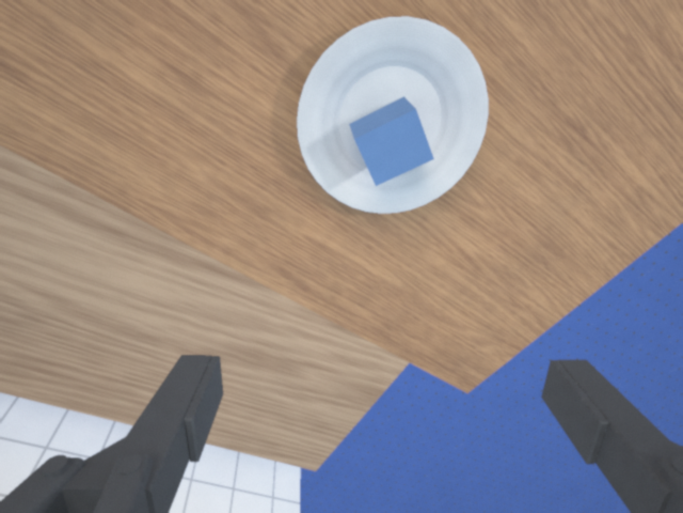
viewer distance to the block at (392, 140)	0.29m
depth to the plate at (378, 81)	0.30m
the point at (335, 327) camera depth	0.43m
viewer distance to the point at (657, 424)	2.14m
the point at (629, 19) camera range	0.30m
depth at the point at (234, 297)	0.40m
